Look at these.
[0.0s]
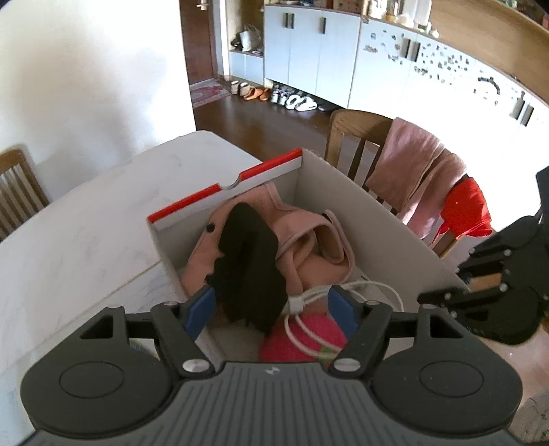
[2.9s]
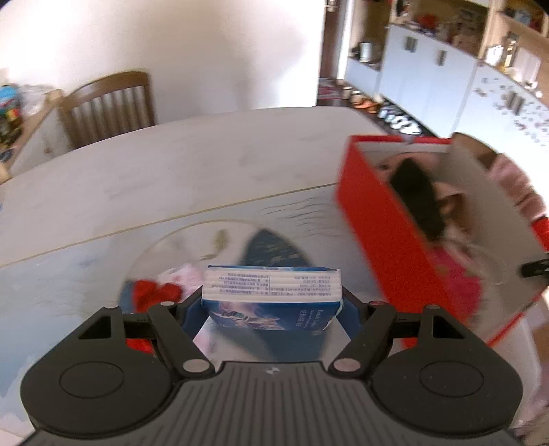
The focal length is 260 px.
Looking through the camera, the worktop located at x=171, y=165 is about 0.429 m away.
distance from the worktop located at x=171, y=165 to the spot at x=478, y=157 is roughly 0.802 m
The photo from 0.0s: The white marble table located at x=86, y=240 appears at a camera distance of 0.356 m.
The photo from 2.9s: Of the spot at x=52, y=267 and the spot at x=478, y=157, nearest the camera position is the spot at x=52, y=267.
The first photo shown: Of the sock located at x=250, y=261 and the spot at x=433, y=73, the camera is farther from the spot at x=433, y=73.
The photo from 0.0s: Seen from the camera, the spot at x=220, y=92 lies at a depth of 2.484 m.
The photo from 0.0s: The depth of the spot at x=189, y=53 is 2.325 m.
